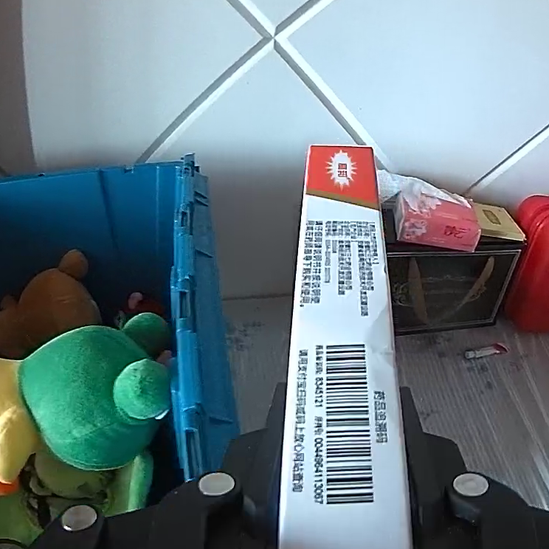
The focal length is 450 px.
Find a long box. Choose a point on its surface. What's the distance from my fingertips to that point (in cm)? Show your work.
Where the fingertips would meet: pixel (337, 401), depth: about 13.1 cm
Long box: pixel (344, 375), depth: about 9.2 cm
Ahead = object depth - fingertip depth = 9.2 - 13.1 = -3.9 cm
Right of the fingertips: about 0.1 cm
Down from the fingertips: about -1.6 cm
Straight-line distance = sqrt(ahead^2 + right^2 + down^2) = sqrt((-3.9)^2 + 0.1^2 + (-1.6)^2) = 4.2 cm
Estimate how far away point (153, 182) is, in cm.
50.8
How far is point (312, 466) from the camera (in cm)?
7.8
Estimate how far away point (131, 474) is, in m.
0.275
